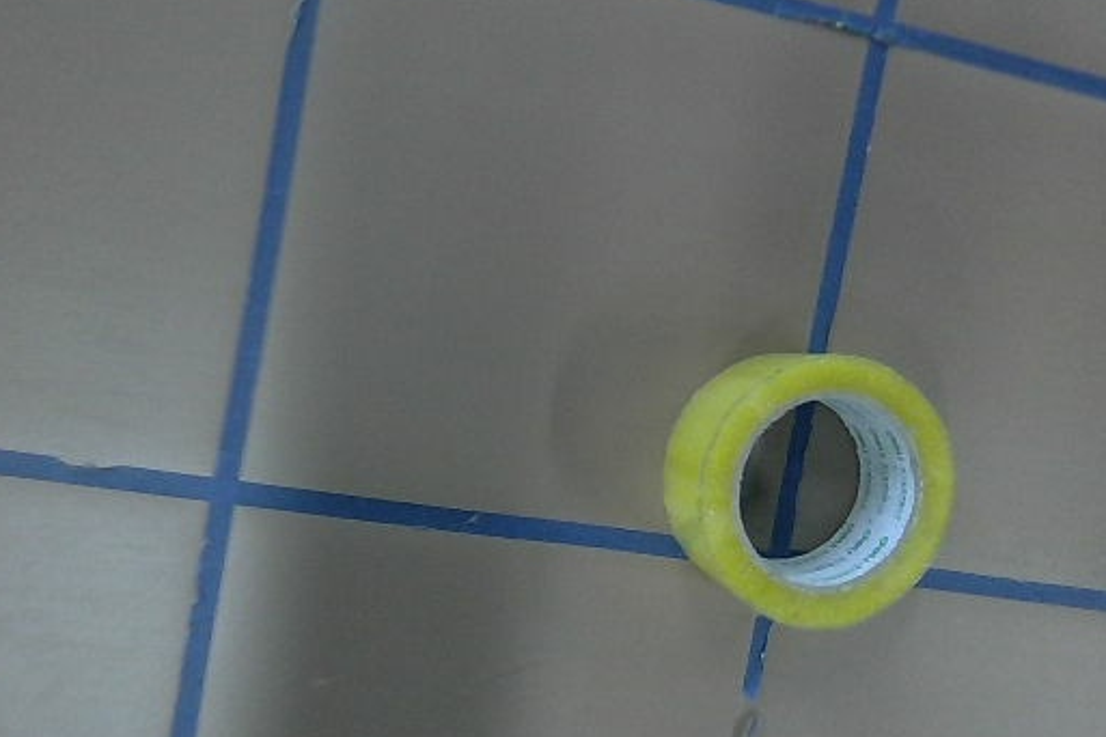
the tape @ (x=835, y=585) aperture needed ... 119 mm.
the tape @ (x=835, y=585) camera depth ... 412 mm.
